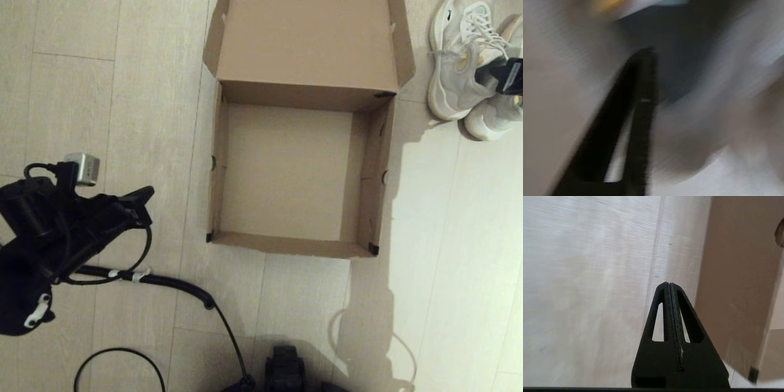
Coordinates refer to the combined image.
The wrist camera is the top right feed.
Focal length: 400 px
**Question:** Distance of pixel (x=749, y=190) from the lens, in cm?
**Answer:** Around 25.8 cm.

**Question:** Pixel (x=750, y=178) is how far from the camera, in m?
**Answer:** Around 0.253 m.

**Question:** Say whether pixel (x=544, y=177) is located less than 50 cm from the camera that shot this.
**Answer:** Yes.

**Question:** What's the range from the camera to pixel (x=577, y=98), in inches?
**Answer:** Around 9.9 in.

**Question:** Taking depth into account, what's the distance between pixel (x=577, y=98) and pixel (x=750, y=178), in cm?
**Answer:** Around 11.8 cm.

